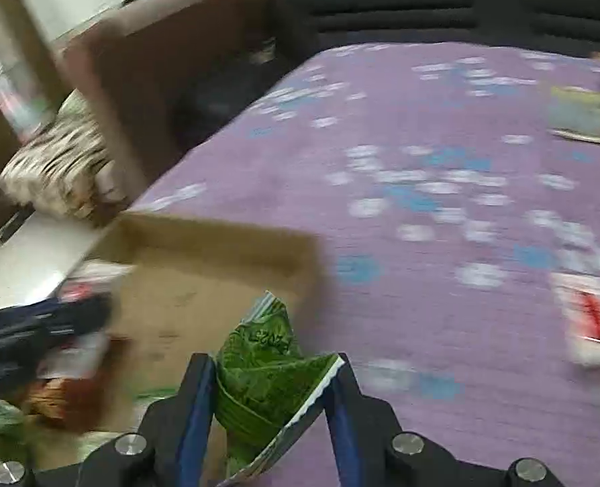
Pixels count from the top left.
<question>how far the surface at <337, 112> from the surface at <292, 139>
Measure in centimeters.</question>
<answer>7.5</answer>
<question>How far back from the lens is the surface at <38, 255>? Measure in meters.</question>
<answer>1.971</answer>
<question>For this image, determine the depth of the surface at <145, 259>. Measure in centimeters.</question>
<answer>35.5</answer>
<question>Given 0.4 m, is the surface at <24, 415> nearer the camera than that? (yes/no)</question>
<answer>Yes.</answer>
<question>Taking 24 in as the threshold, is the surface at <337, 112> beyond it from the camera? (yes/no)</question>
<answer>No.</answer>
